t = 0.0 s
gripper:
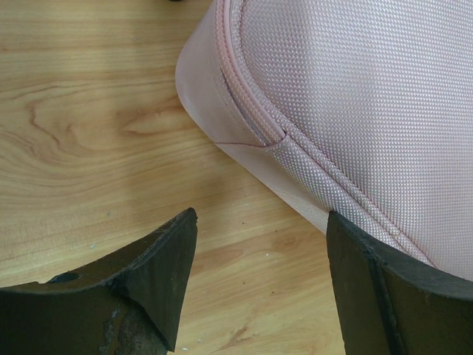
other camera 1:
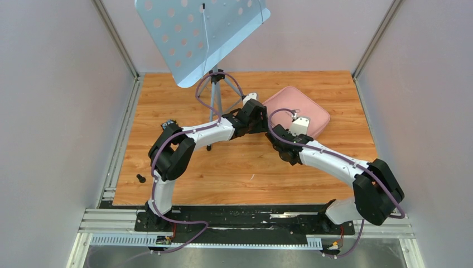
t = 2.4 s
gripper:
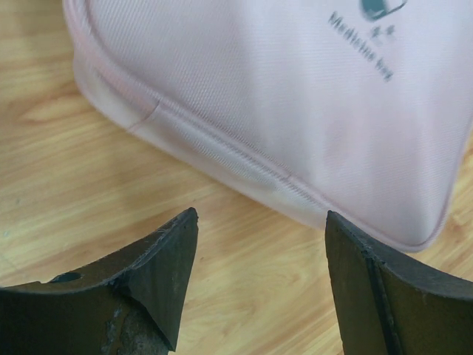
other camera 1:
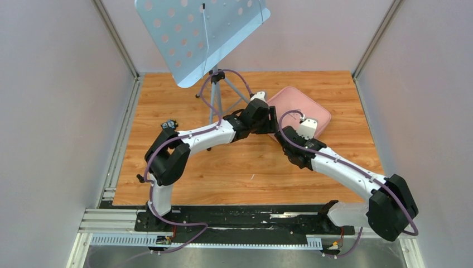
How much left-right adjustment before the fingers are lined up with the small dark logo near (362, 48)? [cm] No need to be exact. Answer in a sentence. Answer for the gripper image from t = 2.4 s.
My estimate is 6 centimetres to the right.
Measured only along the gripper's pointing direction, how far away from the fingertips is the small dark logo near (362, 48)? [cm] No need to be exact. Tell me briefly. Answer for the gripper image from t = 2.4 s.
Around 9 centimetres to go.
